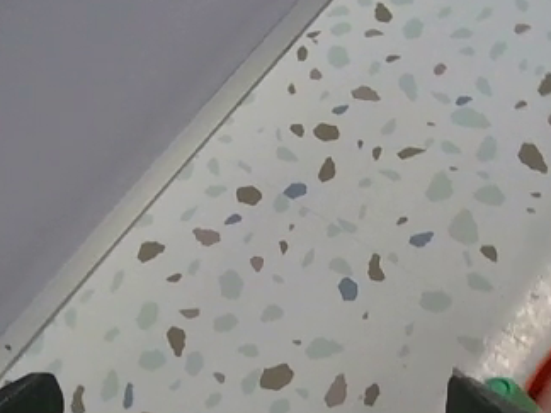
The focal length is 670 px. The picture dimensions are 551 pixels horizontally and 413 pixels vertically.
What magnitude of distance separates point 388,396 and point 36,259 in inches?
10.23

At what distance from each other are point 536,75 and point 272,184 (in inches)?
7.73

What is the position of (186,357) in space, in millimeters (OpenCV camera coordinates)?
(-57, 96, 414)

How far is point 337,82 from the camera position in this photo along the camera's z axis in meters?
0.494

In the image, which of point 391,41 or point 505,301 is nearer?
point 505,301

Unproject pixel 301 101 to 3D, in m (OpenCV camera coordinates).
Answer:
(0.019, -0.075, 0.492)

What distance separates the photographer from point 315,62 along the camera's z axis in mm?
507

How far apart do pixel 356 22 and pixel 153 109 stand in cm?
16.6

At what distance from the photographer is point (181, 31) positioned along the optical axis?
1.557ft

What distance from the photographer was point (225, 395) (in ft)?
1.305

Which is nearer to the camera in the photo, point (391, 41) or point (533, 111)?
point (533, 111)

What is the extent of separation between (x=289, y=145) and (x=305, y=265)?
0.094m

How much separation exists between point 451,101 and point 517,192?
84 millimetres

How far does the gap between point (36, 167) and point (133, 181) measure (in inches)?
3.13

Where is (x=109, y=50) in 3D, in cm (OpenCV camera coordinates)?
(-10.4, -9.7, 43.0)

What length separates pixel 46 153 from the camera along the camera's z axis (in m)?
0.430

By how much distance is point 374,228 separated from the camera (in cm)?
43.2

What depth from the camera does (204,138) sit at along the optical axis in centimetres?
49.5

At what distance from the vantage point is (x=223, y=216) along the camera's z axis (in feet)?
1.504

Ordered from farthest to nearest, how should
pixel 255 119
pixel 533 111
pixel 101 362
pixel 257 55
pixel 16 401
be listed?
pixel 257 55 > pixel 255 119 > pixel 533 111 > pixel 101 362 > pixel 16 401

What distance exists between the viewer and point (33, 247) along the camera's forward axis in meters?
0.458

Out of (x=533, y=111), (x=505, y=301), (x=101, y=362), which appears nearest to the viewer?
(x=505, y=301)

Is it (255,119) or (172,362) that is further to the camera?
(255,119)
